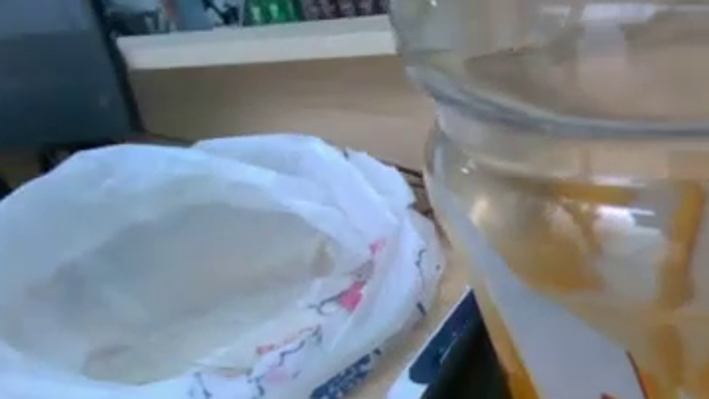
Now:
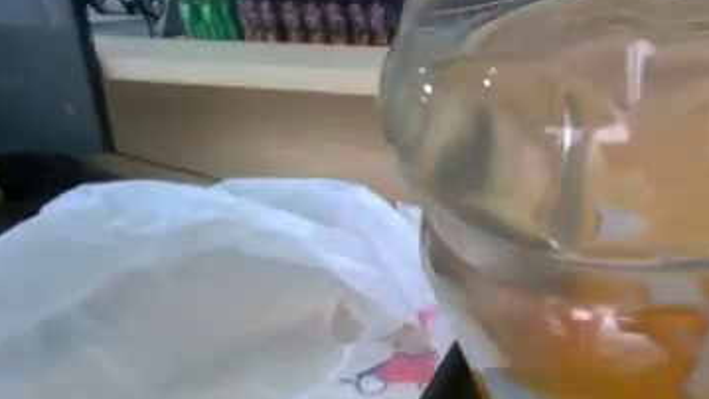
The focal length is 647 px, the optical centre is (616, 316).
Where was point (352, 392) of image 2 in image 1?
[314, 314]
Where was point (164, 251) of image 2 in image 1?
[155, 205]
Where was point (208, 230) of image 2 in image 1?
[186, 184]
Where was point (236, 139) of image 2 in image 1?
[250, 115]
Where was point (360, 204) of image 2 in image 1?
[316, 154]
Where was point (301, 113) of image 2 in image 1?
[296, 85]
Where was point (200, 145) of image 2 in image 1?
[224, 124]
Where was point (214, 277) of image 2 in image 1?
[202, 226]
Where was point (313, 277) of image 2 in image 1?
[286, 222]
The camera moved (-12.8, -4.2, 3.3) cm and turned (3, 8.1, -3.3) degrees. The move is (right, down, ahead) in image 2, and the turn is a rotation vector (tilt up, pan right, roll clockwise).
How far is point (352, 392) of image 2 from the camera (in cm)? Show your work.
Same point in image 1: (314, 314)
Lens distortion: small
With the camera's turn undone = (314, 314) rotated by (-3, -8.1, 3.3) degrees = (193, 328)
Parallax in x = 193 - 352 = -159 px
Pixels from centre = 193 - 616 = -423 px
Depth = (focal length * move right - pixels from centre * move ahead) / parallax = (647 * (-12.8) - (-423) * 3.3) / (-159) = (-8281.6 - (-1395.9)) / (-159) = -6885.7 / (-159) = 43.3 cm
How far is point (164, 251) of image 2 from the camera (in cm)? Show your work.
Same point in image 1: (155, 205)
Lens distortion: small
With the camera's turn undone = (155, 205) rotated by (-3, -8.1, 3.3) degrees = (13, 196)
Parallax in x = 13 - 164 = -151 px
Pixels from centre = 13 - 616 = -603 px
Depth = (focal length * move right - pixels from centre * move ahead) / parallax = (647 * (-12.8) - (-603) * 3.3) / (-151) = (-8281.6 - (-1989.9)) / (-151) = -6291.7 / (-151) = 41.7 cm
